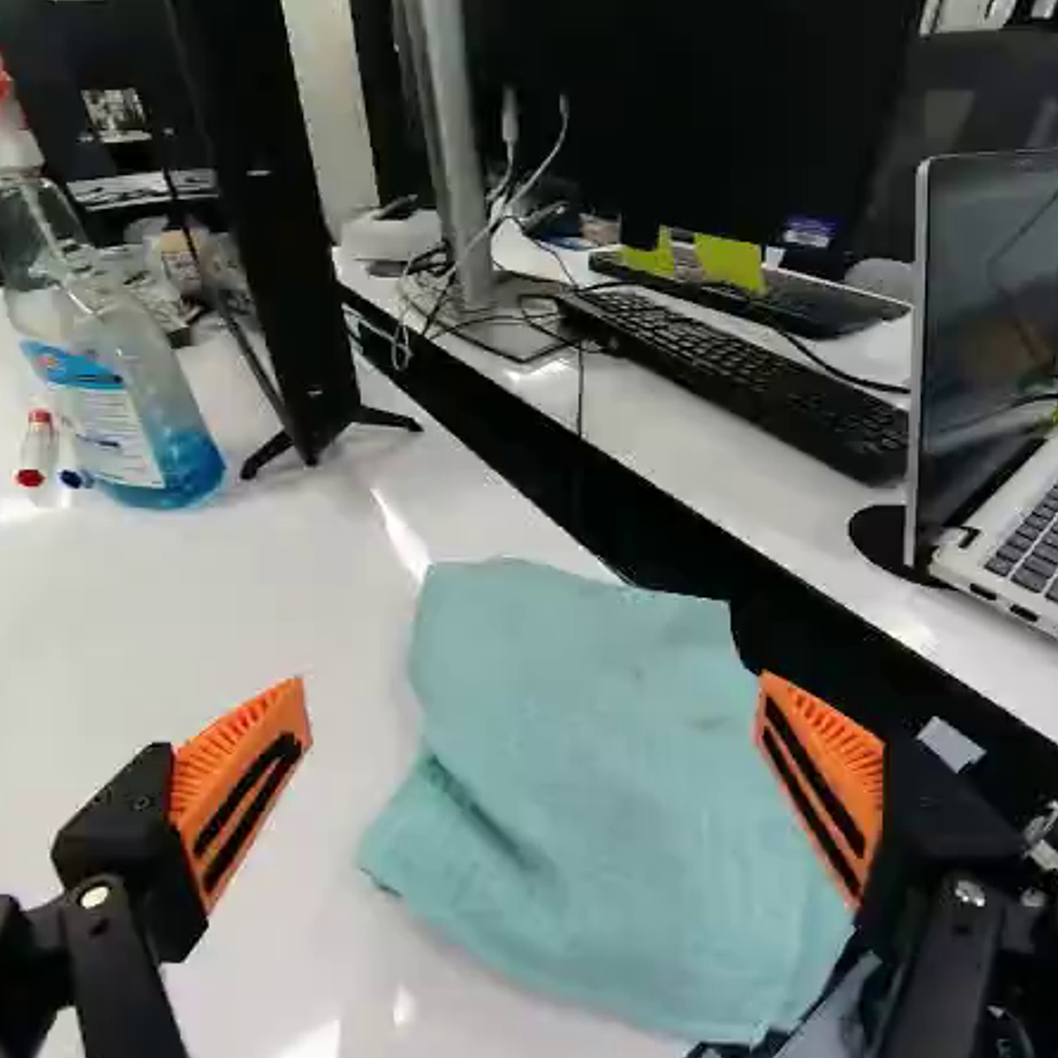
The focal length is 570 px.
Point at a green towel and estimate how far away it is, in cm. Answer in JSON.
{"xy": [608, 795], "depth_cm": 22.3}
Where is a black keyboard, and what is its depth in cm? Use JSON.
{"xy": [755, 366], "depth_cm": 54.5}
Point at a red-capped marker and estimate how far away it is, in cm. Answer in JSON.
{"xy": [39, 447], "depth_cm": 47.1}
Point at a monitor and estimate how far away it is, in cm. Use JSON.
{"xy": [255, 190], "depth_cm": 29.7}
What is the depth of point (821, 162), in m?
0.41
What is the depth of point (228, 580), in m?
0.37
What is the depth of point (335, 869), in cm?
23.5
